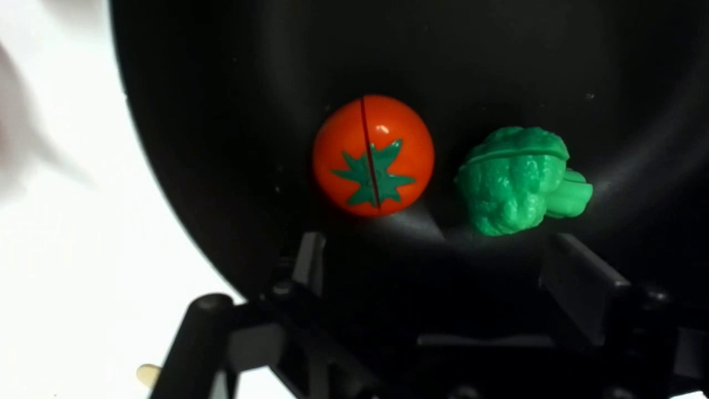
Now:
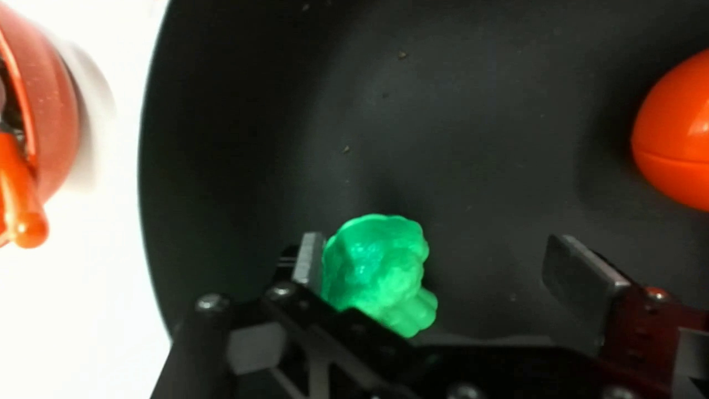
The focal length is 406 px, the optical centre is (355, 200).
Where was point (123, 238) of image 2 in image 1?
[34, 194]
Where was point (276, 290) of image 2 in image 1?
on the gripper
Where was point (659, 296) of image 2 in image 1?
on the gripper
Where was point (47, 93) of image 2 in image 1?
out of view
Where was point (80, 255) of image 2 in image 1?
out of view
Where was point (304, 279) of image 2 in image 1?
on the gripper
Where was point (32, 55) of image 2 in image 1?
out of view
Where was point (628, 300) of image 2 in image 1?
on the gripper
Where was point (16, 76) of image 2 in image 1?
out of view
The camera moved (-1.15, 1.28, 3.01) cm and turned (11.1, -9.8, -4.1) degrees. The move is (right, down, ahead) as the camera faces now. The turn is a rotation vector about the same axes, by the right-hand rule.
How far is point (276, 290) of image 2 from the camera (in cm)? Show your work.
Same point in image 1: it moves with the camera, so can't triangulate
Estimated depth ≈ 11.3 cm
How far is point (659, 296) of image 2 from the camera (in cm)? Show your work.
Same point in image 1: it moves with the camera, so can't triangulate
Estimated depth ≈ 11.4 cm
